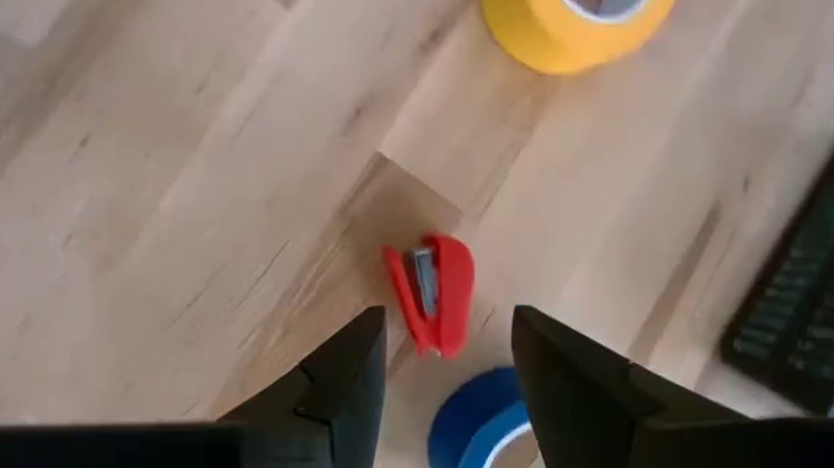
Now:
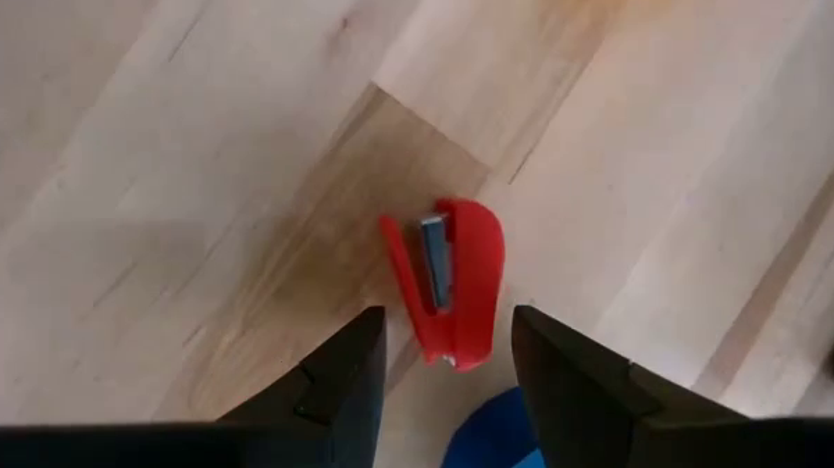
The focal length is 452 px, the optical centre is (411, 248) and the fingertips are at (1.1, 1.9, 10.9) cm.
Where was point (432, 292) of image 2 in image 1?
[423, 303]
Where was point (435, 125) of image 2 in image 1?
[423, 181]
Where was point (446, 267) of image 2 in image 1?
[433, 285]
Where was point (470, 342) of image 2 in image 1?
[451, 339]
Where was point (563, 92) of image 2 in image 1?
[514, 154]
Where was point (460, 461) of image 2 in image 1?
[446, 429]
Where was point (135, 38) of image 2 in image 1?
[214, 119]
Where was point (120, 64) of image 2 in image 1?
[204, 137]
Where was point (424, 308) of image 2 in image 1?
[417, 315]
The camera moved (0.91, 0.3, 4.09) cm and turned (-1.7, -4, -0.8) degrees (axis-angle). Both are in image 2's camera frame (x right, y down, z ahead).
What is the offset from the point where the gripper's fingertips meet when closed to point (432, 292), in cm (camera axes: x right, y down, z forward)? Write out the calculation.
Same point in image 1: (423, 303)
Lens distortion: small
Without the rotation = (423, 303) rotated by (1.7, 4, 0.8) degrees = (454, 290)
Shift in x = 454 - 432 = 22 px
Pixels from centre = 454 - 411 = 43 px
Depth = (focal length * move right - pixels from centre * move ahead) / shift = (452 * 0.91 - 43 * 4.09) / 22 = (411.32 - 175.87) / 22 = 235.45 / 22 = 10.7 cm
Right of the camera = (x - centre x) * depth / focal length = (432 - 411) * 10.7 / 452 = 0.5 cm
Down from the camera = (y - centre y) * depth / focal length = (292 - 248) * 10.7 / 452 = 1.0 cm
Offset = (right, down, depth) - fingertips = (0.5, 1.0, 10.7) - (1.1, 1.9, 10.9) = (-0.6, -0.9, -0.2) cm
Would the fingertips close on that exact spot? yes
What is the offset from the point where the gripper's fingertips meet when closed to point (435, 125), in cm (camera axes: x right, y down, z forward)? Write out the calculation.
Same point in image 1: (423, 181)
Lens distortion: small
Without the rotation = (423, 181) rotated by (1.7, 4, 0.8) degrees = (456, 167)
Shift in y = 167 - 125 = 42 px
Pixels from centre = 167 - 248 = -81 px
Depth = (focal length * move down - pixels from centre * move ahead) / shift = (452 * 0.3 - (-81) * 4.09) / 42 = (135.6 - (-331.29)) / 42 = 466.89 / 42 = 11.1 cm
Right of the camera = (x - centre x) * depth / focal length = (435 - 411) * 11.1 / 452 = 0.6 cm
Down from the camera = (y - centre y) * depth / focal length = (125 - 248) * 11.1 / 452 = -3.0 cm
Offset = (right, down, depth) - fingertips = (0.6, -3.0, 11.1) - (1.1, 1.9, 10.9) = (-0.5, -4.9, 0.2) cm
Would the fingertips close on that exact spot? no
